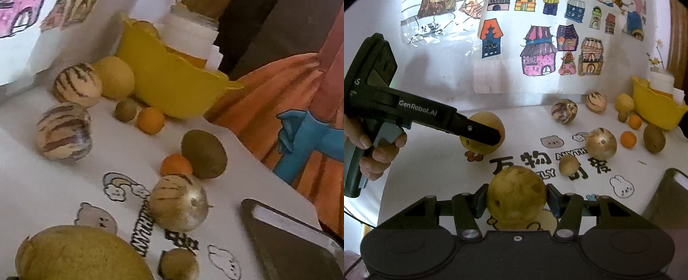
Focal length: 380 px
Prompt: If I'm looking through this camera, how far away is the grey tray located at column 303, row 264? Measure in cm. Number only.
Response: 41.4

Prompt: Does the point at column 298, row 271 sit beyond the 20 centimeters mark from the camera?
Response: Yes

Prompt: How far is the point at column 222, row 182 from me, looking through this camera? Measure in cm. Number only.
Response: 48.6

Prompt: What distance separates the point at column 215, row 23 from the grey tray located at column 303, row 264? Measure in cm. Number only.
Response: 35.6

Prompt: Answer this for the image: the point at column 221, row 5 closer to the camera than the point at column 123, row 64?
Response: No

